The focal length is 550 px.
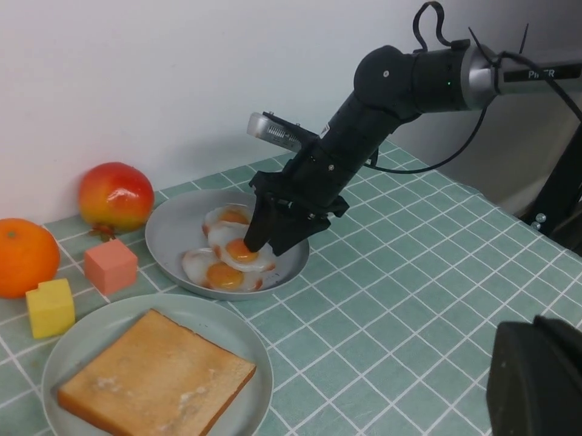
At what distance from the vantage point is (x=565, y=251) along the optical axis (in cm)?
86.5

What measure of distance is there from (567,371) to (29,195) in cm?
59.7

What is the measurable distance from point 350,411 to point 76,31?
44.4 centimetres

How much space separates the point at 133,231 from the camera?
2.146 feet

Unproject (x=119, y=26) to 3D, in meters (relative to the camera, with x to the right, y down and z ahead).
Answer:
(-0.170, -0.190, 0.559)

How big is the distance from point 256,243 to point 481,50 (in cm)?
30.1

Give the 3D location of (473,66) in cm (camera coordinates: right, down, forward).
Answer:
(15.7, -13.0, 46.5)

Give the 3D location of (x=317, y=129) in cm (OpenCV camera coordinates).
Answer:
(4.5, -14.7, 90.9)

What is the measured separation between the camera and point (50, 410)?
1.441 ft

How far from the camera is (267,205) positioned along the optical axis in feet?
1.91

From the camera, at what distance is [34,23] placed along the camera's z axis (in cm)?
49.8

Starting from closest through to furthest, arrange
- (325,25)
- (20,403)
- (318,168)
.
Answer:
(20,403) → (318,168) → (325,25)

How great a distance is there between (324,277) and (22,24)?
1.352ft

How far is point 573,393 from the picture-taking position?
8.6 cm

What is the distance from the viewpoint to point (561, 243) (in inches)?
36.28

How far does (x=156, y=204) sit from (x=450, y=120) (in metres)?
0.77

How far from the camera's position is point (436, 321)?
0.66 meters

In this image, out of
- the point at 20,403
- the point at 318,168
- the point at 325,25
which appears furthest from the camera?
the point at 325,25

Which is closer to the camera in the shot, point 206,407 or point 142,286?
point 206,407

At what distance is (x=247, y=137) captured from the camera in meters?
0.79

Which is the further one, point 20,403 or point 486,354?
point 486,354

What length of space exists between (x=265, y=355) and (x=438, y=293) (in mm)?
274

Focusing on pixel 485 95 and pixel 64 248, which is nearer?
pixel 485 95
